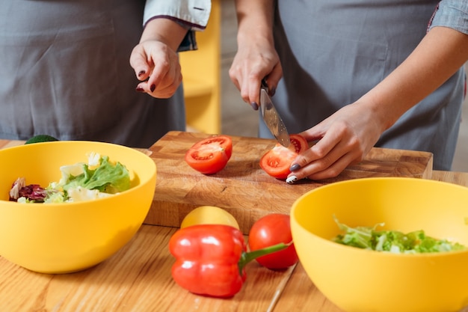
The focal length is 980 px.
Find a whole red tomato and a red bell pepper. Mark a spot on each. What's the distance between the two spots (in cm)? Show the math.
Whole red tomato: pixel (271, 237), depth ≈ 113.0 cm
Red bell pepper: pixel (212, 259), depth ≈ 107.7 cm
Offset across the image ≈ 7.0 cm
Depth offset = 113.0 - 107.7 = 5.3 cm
Total distance = √(offset across the image² + depth offset²) = √(7.0² + 5.3²) = 8.8 cm
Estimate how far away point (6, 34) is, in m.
1.644
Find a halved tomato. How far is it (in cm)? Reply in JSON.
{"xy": [210, 154], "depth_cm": 140.0}
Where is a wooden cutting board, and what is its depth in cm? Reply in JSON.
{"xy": [250, 179], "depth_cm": 138.8}
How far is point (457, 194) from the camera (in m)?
1.103
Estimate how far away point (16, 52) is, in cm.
165.7
